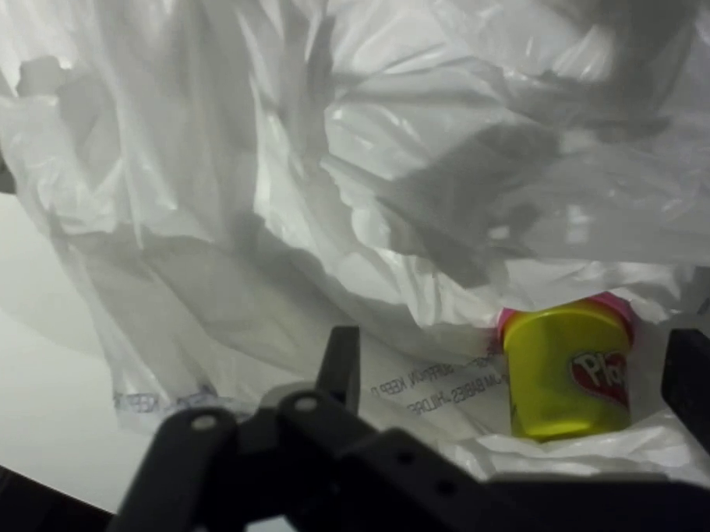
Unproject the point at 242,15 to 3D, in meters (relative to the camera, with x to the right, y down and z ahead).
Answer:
(-0.030, -0.069, 0.161)

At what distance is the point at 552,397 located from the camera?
0.623 ft

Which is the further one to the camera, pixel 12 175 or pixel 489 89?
pixel 12 175

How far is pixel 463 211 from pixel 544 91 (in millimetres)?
46

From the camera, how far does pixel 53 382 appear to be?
33.2 centimetres

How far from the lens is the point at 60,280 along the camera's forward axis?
0.865ft

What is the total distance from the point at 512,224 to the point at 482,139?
3.2 centimetres

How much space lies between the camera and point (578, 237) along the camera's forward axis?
18.0 cm

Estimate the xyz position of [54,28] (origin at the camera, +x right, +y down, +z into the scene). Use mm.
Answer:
(-86, -69, 175)

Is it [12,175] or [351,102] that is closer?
[351,102]

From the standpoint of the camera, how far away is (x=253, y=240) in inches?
8.09

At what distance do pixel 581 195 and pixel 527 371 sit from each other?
6.6 centimetres

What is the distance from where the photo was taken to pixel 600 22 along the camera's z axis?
0.456 feet

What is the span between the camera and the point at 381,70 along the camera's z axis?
16.2 cm

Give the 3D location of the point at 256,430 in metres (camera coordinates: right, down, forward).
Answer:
(-0.019, 0.033, 0.116)

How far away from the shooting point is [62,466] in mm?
419

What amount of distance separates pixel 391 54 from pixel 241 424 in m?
0.105

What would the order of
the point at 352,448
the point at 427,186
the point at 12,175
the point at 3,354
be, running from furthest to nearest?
the point at 3,354, the point at 12,175, the point at 427,186, the point at 352,448

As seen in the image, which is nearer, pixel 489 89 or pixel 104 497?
pixel 489 89

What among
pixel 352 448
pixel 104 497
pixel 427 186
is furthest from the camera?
pixel 104 497

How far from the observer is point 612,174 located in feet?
0.548

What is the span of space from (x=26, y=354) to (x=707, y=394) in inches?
12.42

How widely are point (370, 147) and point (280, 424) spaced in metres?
0.096
